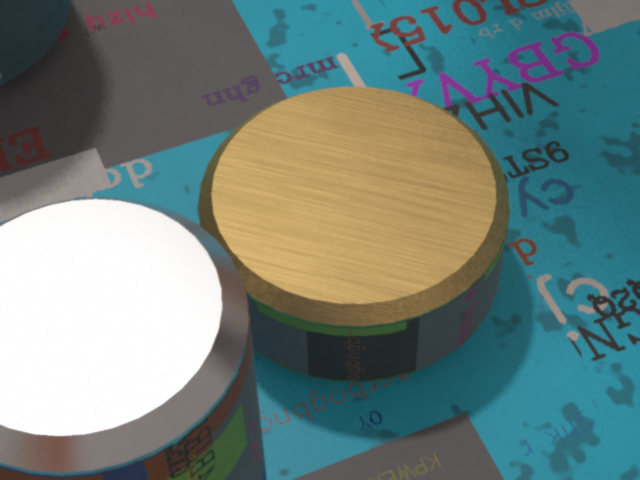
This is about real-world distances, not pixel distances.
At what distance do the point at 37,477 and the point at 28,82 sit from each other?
0.834 ft

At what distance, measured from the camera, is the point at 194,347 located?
0.196m

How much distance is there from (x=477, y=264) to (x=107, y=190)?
0.125 m

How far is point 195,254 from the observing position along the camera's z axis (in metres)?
0.207

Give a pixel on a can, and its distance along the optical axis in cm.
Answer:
(358, 230), 33.6 cm

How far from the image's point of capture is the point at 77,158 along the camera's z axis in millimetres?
400

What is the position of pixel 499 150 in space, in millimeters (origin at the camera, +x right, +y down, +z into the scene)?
(56, -28, 399)

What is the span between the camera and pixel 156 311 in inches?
7.87

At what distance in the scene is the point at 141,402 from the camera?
0.190 m

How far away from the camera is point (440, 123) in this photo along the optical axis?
0.359 metres

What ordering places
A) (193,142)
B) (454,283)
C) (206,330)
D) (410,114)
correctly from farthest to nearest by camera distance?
1. (193,142)
2. (410,114)
3. (454,283)
4. (206,330)

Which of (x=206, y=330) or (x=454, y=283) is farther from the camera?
(x=454, y=283)

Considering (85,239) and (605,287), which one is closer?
(85,239)

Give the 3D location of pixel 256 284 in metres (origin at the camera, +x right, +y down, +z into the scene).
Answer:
(-0.016, 0.011, 0.328)

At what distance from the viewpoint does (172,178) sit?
394 millimetres

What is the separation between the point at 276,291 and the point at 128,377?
0.134 m

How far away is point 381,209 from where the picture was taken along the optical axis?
13.39 inches

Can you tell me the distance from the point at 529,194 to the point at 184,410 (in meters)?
0.218
